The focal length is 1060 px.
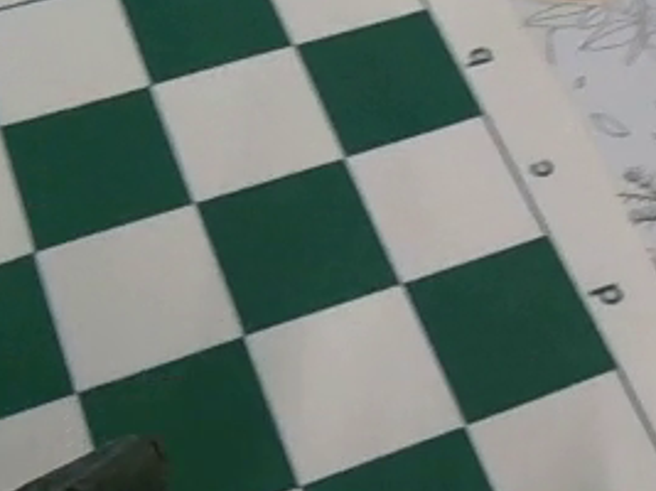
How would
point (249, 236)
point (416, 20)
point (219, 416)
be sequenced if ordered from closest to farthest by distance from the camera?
point (219, 416), point (249, 236), point (416, 20)

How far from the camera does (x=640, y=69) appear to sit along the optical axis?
0.886 ft

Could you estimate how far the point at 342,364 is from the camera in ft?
0.761

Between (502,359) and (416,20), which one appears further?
(416,20)

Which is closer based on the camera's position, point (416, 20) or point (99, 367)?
point (99, 367)

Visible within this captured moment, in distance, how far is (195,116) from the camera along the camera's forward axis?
0.268 metres

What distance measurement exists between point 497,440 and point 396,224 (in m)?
0.058

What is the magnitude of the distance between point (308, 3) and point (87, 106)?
2.46 inches

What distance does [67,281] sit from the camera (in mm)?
247

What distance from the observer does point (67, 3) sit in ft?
0.947

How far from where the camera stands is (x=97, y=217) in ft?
0.836

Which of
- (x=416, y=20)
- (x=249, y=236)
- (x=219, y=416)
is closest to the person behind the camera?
(x=219, y=416)

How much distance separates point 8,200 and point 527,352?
0.410ft

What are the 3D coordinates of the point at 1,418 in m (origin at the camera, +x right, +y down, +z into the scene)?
(-0.067, 0.037, 0.231)

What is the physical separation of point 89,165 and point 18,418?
64 millimetres

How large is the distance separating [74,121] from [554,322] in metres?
0.125

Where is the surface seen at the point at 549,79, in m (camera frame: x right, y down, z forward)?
(0.057, -0.042, 0.270)

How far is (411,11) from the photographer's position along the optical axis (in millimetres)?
283

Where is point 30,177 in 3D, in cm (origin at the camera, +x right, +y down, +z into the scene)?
(-6.8, -1.5, 26.2)

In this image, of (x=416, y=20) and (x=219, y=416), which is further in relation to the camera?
(x=416, y=20)

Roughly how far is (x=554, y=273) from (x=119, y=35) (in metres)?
0.127

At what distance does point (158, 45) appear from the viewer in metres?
0.280

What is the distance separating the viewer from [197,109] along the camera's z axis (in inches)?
10.61
